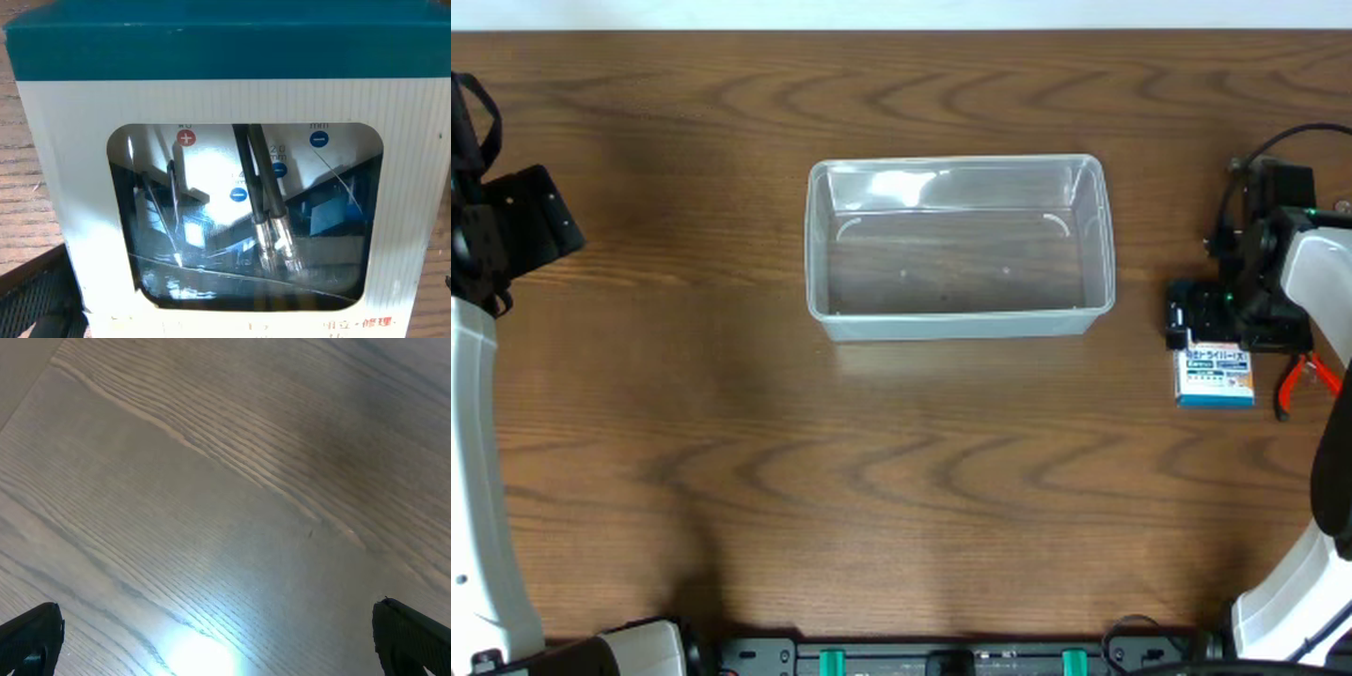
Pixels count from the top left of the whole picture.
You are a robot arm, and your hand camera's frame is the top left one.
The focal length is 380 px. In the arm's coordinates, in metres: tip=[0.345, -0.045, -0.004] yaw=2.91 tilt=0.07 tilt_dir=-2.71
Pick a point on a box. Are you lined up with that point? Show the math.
Box: pixel (238, 74)
Where the gripper would land: (268, 267)
Offset right in the picture: about -0.005 m
Offset up in the picture: about 0.053 m
Picture right, in the arm's axes = (cos(yaw), sin(yaw)) = (cos(2.91), sin(2.91)) = (-0.973, 0.230)
Picture up, in the arm's axes = (-sin(yaw), cos(yaw)) = (-0.230, -0.973)
Move = offset right * picture right + offset up * picture up = -0.005 * (-0.973, 0.230) + 0.053 * (-0.230, -0.973) = (-0.007, -0.053) m
New position = tip + move = (0.345, -0.045) + (-0.007, -0.053) = (0.338, -0.098) m
Distance to move = sqrt((-0.007)^2 + (-0.053)^2) = 0.053 m
Lined up (within 0.02 m)? 0.053 >= 0.02, so no
